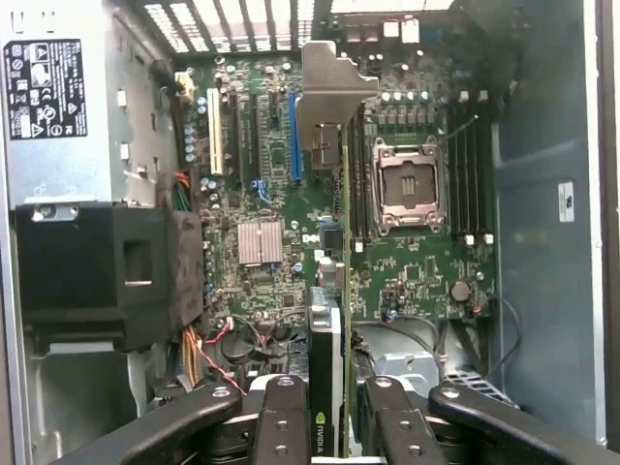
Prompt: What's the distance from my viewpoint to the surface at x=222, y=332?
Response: roughly 37.8 cm

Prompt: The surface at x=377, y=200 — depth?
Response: roughly 39.7 cm

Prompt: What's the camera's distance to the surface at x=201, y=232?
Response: roughly 36.8 cm

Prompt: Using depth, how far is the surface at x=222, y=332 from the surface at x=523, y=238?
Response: roughly 30.2 cm

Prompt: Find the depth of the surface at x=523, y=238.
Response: roughly 35.4 cm

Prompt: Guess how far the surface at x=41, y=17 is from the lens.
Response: roughly 24.4 cm

